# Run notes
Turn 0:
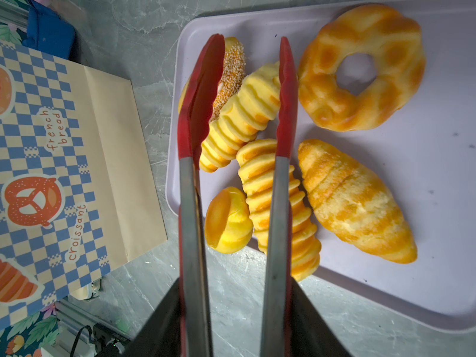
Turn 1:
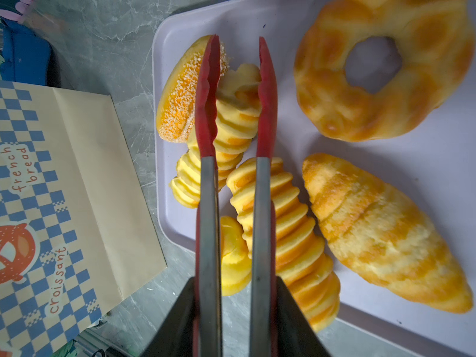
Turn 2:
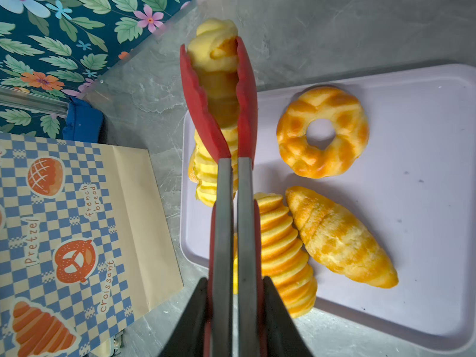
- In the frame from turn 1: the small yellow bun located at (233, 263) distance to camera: 178 mm.
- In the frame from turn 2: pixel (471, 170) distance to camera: 199 mm.
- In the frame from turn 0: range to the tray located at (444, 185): 186 mm.
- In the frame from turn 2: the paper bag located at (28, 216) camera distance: 244 mm.
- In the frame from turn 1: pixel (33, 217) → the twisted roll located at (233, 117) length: 239 mm.
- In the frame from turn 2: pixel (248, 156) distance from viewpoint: 102 mm.
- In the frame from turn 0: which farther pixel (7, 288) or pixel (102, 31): Pixel (102, 31).
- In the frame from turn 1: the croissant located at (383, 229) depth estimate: 133 mm.
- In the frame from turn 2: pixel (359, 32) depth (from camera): 241 mm.
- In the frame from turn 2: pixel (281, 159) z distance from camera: 289 mm.
